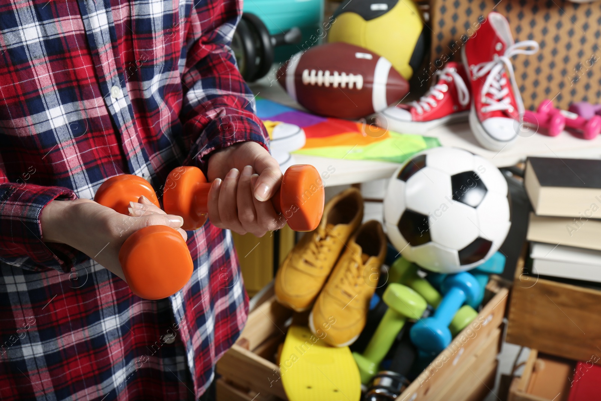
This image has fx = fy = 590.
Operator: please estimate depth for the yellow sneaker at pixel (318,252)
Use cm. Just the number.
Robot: 110.5
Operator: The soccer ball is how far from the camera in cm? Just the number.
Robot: 97.2
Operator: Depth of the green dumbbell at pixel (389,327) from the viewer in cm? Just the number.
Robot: 108.0
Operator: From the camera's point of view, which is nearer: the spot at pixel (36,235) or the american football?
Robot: spot at pixel (36,235)
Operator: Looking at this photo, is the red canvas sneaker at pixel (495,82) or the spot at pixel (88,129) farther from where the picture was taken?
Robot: red canvas sneaker at pixel (495,82)
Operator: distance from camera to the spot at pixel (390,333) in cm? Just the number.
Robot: 107.8
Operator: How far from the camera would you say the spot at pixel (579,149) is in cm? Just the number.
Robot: 108.2
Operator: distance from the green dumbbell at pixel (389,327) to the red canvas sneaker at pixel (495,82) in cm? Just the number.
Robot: 50.0
